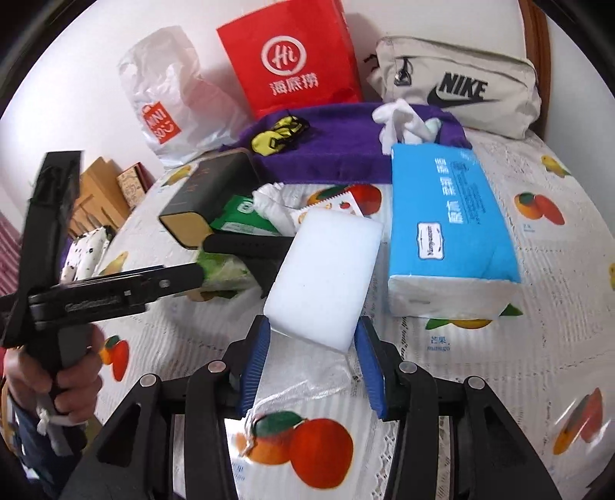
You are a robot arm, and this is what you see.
> What vertical direction in the picture is the white foam sponge at x=319, y=290 from the white plastic bag at x=186, y=117, up or down?
down
> In this gripper camera view, is the white foam sponge at x=319, y=290 too wide to fit between fingers that open to 3cm?
yes
> The red paper bag at x=312, y=65 doesn't move. Which way, right or left, does the grey Nike pouch at x=426, y=79 need to travel in the image to reach it?
left
